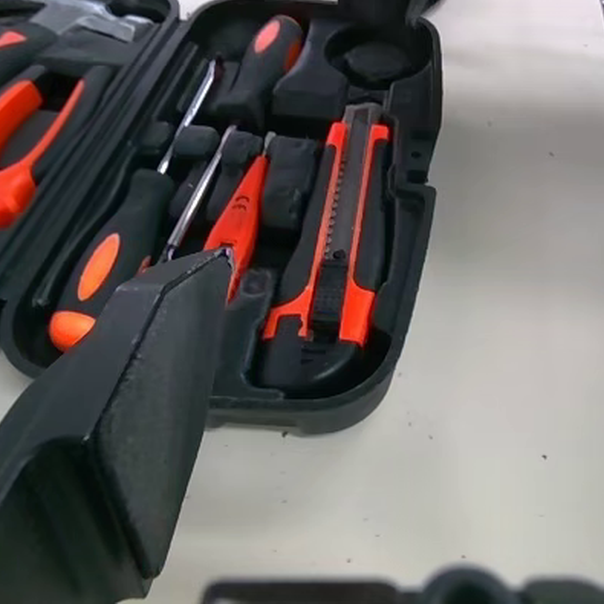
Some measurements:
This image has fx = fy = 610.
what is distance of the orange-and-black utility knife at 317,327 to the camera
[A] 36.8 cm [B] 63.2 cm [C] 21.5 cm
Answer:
C
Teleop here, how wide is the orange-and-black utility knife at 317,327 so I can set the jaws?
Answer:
3.4 cm
